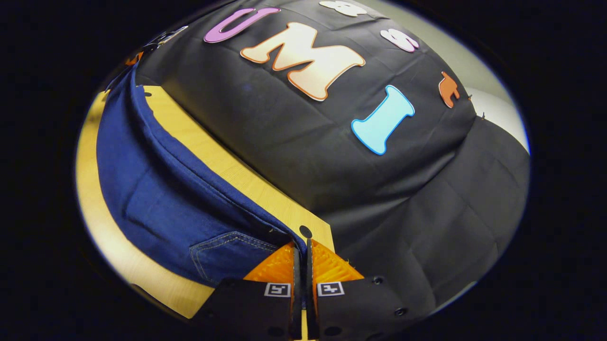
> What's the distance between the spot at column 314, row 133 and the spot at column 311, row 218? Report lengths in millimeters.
About 369 millimeters.
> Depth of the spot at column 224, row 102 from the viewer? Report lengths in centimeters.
39.8 centimeters from the camera.
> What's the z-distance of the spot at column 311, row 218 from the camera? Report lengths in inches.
About 23.1 inches from the camera.
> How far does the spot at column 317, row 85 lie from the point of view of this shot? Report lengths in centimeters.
Estimated at 40.9 centimeters.
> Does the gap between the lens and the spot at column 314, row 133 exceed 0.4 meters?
Yep
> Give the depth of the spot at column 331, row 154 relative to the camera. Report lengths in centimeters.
52.3 centimeters from the camera.
